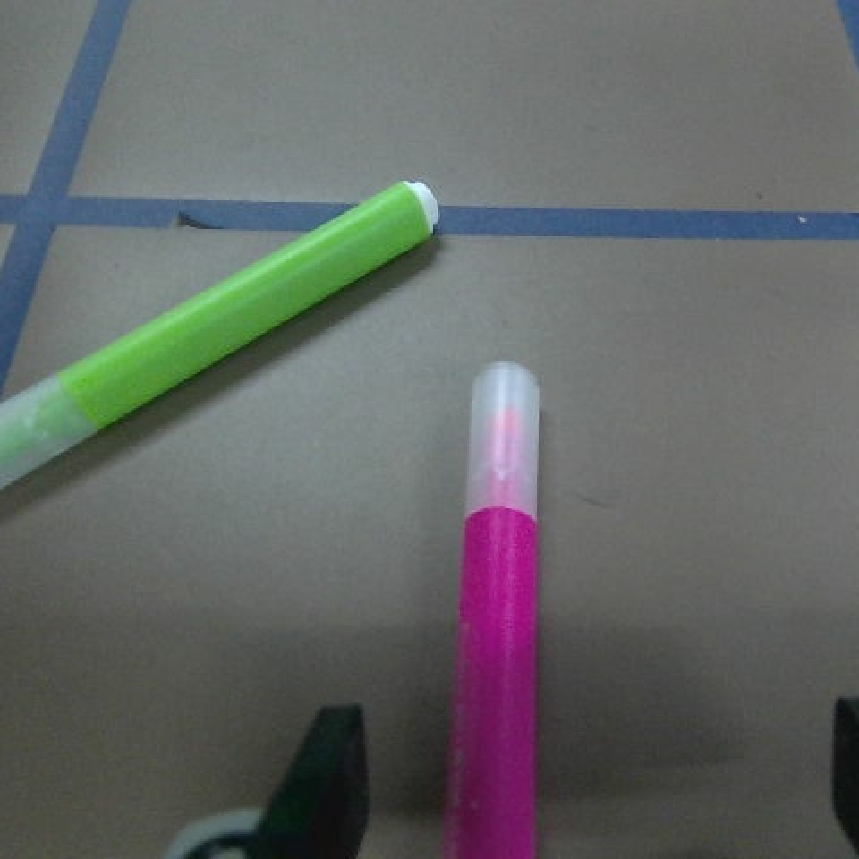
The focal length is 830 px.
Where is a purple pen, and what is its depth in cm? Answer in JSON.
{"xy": [491, 824], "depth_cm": 14.4}
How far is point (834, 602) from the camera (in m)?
0.18
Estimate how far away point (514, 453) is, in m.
0.18
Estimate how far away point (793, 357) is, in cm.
21.0
